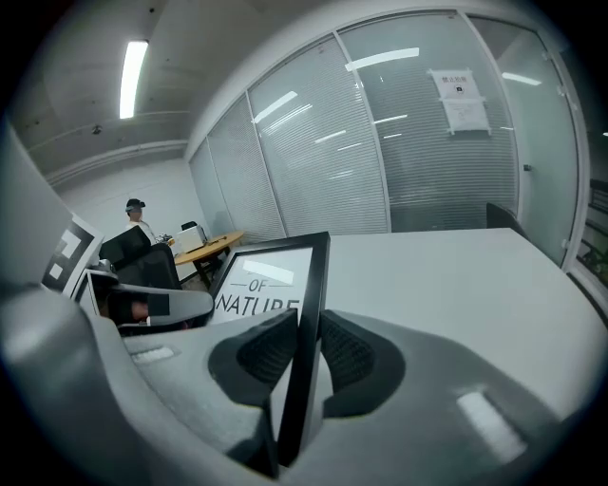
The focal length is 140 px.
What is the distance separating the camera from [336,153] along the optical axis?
3.575ft

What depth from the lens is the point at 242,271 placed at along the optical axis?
0.15 m

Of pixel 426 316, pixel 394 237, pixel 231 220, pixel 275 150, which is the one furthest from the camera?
pixel 231 220

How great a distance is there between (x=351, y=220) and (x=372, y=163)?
0.52 metres

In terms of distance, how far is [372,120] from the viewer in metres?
0.84

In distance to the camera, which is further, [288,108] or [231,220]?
[231,220]

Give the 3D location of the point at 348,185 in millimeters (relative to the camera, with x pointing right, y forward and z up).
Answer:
(350, 1157, 447)

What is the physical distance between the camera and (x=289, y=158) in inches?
51.79

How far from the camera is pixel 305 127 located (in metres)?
1.11

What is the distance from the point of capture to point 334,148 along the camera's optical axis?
3.543 ft

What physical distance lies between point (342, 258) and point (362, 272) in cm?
12.1

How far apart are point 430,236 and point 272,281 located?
0.64m

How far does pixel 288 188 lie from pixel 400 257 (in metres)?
1.30

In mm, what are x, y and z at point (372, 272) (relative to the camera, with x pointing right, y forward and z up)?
(198, 404, -104)

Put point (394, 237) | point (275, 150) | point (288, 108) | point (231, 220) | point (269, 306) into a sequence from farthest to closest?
point (231, 220) > point (275, 150) > point (288, 108) > point (394, 237) > point (269, 306)

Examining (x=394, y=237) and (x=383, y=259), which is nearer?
(x=383, y=259)

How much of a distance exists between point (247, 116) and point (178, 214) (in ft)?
8.04

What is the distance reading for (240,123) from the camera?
1.41 meters

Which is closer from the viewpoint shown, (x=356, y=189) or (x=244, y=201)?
(x=356, y=189)

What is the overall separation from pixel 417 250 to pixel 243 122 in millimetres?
2078

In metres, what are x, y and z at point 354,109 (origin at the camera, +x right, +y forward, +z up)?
(0.372, 0.866, 0.999)

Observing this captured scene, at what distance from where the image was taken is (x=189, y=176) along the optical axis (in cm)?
254.2

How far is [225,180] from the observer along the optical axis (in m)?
1.95
